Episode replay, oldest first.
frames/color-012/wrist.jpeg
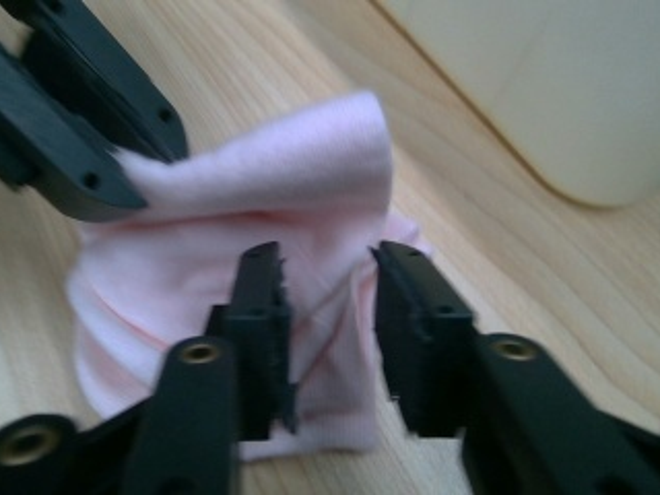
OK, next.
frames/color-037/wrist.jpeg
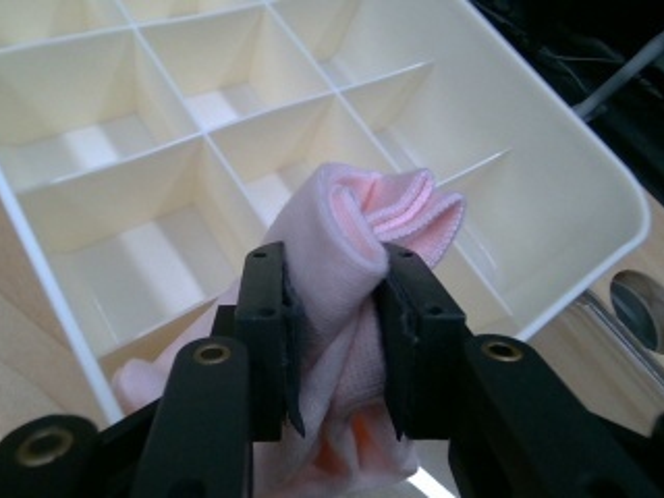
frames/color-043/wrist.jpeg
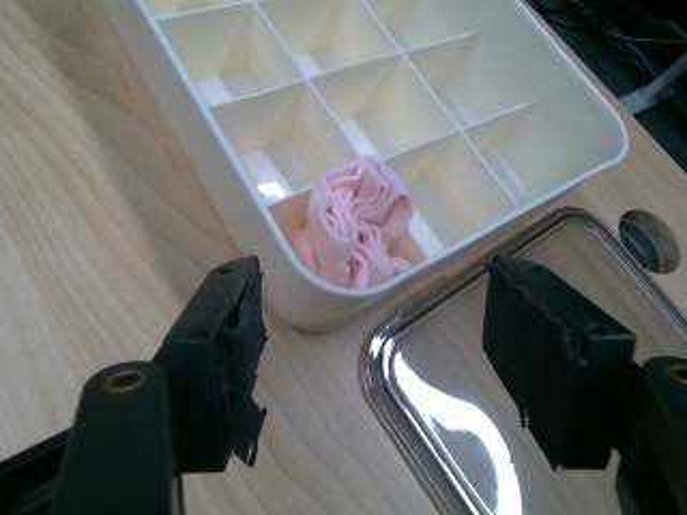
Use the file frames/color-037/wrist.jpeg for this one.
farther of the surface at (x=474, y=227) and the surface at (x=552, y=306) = The surface at (x=474, y=227)
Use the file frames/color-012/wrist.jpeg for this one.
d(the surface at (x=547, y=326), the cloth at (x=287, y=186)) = 4.0 inches
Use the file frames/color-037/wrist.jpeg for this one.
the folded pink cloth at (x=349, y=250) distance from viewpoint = 3.5 inches
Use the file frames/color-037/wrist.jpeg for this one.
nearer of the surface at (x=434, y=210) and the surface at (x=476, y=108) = The surface at (x=434, y=210)
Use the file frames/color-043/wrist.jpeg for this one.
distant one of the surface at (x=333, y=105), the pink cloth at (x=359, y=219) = The surface at (x=333, y=105)
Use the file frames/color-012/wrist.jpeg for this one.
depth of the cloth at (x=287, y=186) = 3.4 inches
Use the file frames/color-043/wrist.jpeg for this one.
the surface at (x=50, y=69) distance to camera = 10.0 inches
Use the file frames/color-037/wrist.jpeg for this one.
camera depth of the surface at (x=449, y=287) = 7.3 inches
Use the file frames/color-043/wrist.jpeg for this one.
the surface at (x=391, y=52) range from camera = 10.6 inches
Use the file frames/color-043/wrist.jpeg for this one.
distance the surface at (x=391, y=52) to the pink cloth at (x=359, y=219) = 4.6 inches
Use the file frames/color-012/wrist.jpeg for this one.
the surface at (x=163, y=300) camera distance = 3.8 inches
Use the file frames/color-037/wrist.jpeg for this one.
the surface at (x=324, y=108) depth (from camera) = 7.8 inches
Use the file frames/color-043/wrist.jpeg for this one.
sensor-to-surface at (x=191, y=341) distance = 2.7 inches
